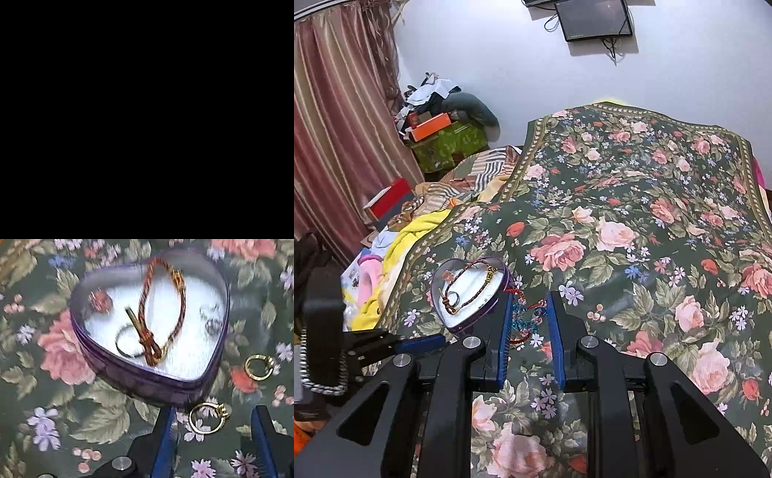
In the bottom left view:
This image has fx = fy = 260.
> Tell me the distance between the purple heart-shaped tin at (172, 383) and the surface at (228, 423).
Roughly 43 millimeters
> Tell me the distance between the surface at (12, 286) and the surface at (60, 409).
Roughly 126 millimeters
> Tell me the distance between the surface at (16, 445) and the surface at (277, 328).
Roughly 197 millimeters
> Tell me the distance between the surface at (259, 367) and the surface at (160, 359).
Roughly 72 millimeters
